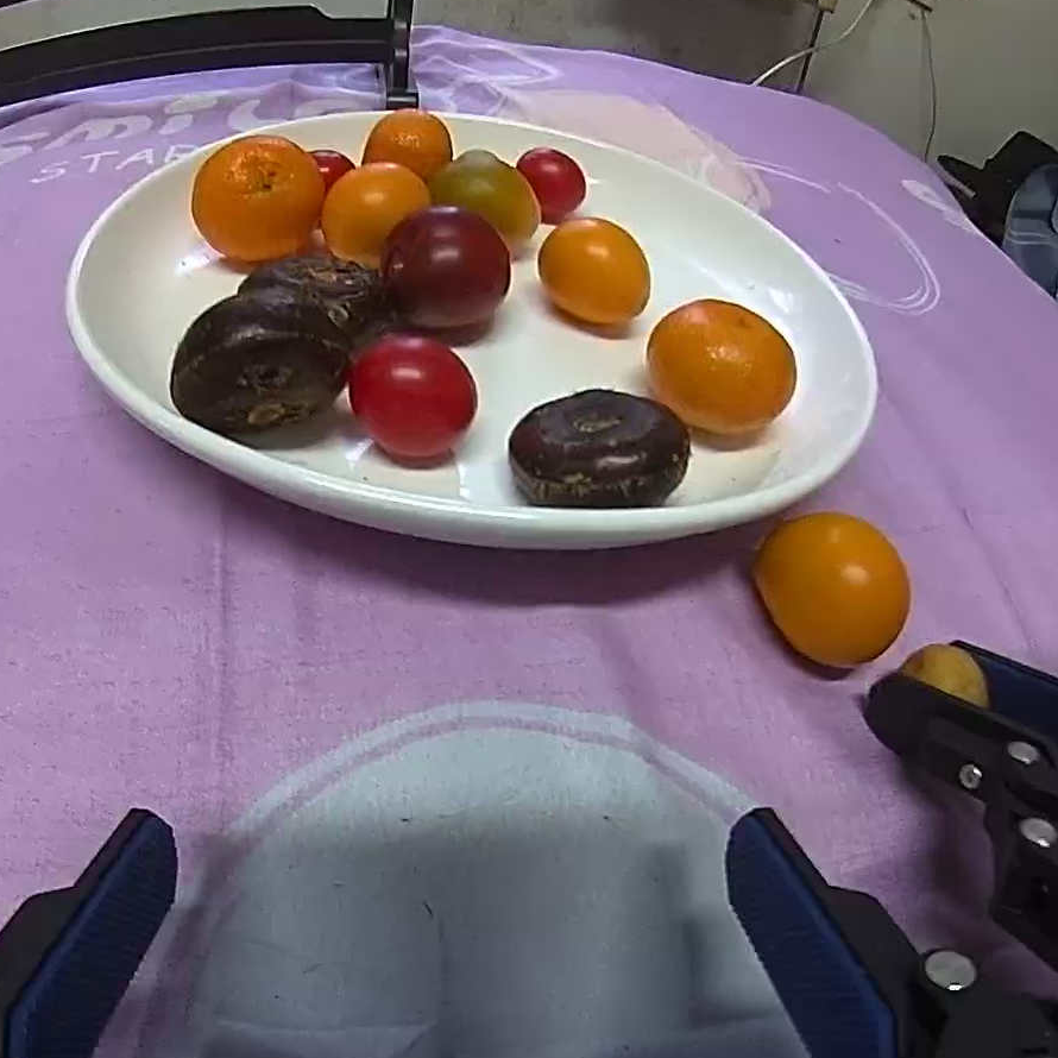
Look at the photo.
A lid slides in horizontally and hides the red tomato near column 410, row 389 only after hiding the orange near column 832, row 583. From which side of the image does it enter: left or right?
Right.
Is the orange near column 832, row 583 closer to the image's right edge than to its left edge?
Yes.
Scanning the photo from top to bottom, which of the red tomato near column 410, row 389 or the orange near column 832, row 583 would you reach first?
The red tomato.
Would a block dropped immediately to the image-right of the red tomato near column 410, row 389 crowd the space between the red tomato near column 410, row 389 and the dark fruit near column 594, row 448?
Yes.
